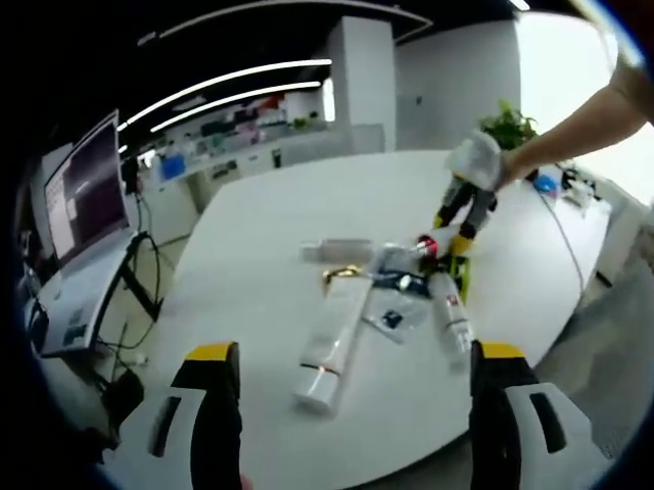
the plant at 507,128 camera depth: 0.69 m
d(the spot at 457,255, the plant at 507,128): 0.88 m
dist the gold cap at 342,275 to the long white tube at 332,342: 0.14 m
